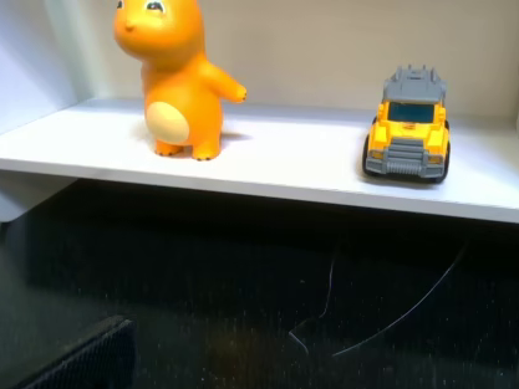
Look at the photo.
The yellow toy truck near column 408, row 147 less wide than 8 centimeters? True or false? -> true
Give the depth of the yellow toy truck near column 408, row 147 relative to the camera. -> Somewhere near 28.0 centimeters.
